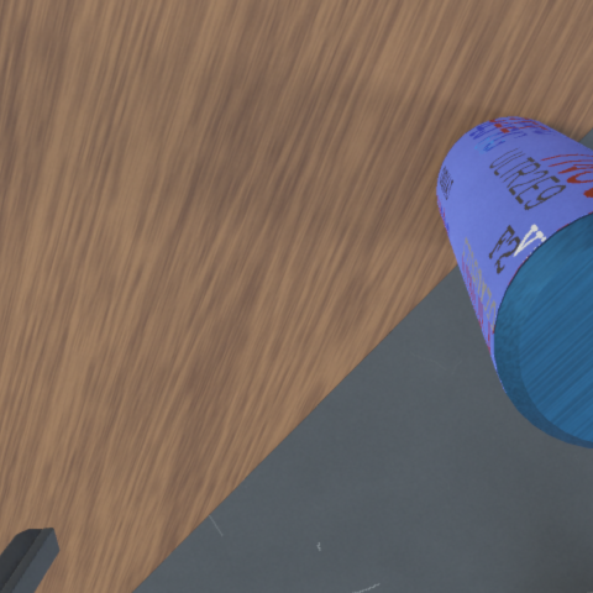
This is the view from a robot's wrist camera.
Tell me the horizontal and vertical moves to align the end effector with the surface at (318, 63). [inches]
left: 0.8, up: 2.7
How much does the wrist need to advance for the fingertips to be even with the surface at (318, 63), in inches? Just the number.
6.1
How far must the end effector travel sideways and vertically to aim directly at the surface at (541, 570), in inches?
right: 3.2, down: 6.7
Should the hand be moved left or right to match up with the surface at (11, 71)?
left
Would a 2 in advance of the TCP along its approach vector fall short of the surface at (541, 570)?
yep
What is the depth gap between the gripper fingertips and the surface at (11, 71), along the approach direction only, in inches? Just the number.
6.2
